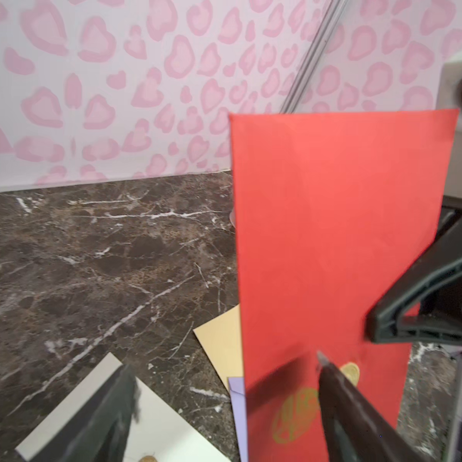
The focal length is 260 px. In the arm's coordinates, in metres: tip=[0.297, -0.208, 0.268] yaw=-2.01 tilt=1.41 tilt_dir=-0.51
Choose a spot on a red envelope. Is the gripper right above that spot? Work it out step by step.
Red envelope: at (339, 178)
Spot straight below the gripper: (227, 376)
Offset right in the image ≈ 0.009 m
Offset up in the image ≈ 0.030 m
Image right, in the arm's axes = (cos(yaw), sin(yaw)) = (cos(-2.01), sin(-2.01)) = (-0.425, -0.905)
Image up, in the arm's axes = (-sin(yaw), cos(yaw)) = (0.905, -0.425)
Move = offset right * image right + offset up * image up = 0.009 * (-0.425, -0.905) + 0.030 * (0.905, -0.425) = (0.023, -0.021) m
Goal = tip + move = (0.297, -0.208) + (0.023, -0.021) = (0.320, -0.229) m
Length of the move = sqrt(0.023^2 + (-0.021)^2) = 0.031 m
Lined up (within 0.02 m)? 0.031 >= 0.02, so no
